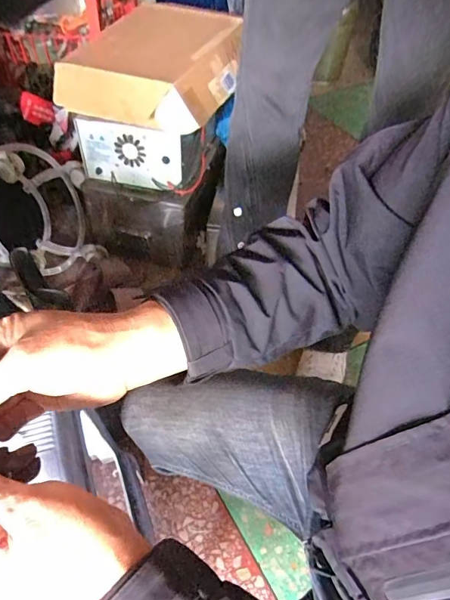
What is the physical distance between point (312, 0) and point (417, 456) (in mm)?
620

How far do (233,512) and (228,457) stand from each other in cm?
25.7

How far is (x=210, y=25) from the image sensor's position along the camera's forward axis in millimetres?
1170

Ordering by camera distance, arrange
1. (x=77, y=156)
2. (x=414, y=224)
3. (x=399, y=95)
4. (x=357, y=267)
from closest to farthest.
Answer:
1. (x=414, y=224)
2. (x=357, y=267)
3. (x=399, y=95)
4. (x=77, y=156)

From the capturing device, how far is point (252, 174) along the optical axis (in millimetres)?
802

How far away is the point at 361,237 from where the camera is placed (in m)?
0.35

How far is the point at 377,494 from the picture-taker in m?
0.24

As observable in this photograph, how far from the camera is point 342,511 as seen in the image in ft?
0.83

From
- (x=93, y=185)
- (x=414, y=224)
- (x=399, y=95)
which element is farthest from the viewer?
(x=93, y=185)

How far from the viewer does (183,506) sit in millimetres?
720

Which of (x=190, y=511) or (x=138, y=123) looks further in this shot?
(x=138, y=123)

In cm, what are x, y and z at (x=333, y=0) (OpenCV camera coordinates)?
(13.4, -37.8, 66.1)

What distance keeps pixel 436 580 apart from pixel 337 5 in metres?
0.70

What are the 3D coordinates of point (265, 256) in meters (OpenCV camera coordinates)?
(0.030, -0.029, 0.372)

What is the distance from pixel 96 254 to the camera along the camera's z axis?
1097 millimetres

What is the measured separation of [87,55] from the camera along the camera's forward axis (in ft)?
3.21

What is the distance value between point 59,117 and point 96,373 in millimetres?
1127

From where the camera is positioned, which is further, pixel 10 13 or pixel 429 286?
pixel 10 13

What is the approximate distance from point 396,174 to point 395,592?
26.6 cm

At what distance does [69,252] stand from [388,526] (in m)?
1.07

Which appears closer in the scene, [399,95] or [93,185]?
[399,95]

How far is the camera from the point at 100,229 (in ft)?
3.71

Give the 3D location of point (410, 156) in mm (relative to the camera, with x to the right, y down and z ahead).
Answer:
(119, -89, 321)
